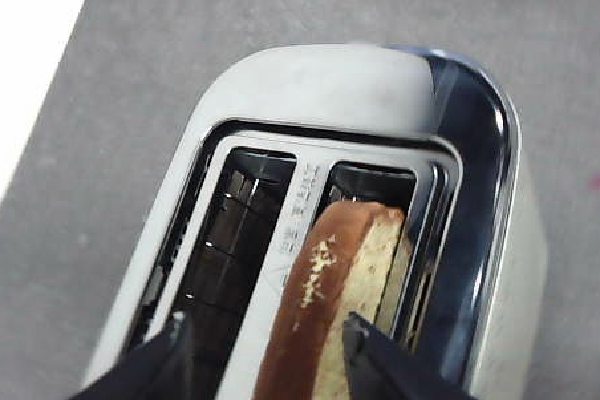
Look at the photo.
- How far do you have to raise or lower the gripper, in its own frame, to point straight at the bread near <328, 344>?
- down: 2.7 centimeters
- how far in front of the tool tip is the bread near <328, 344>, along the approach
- 3.8 centimeters
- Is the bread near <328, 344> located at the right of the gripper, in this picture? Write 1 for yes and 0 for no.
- 1
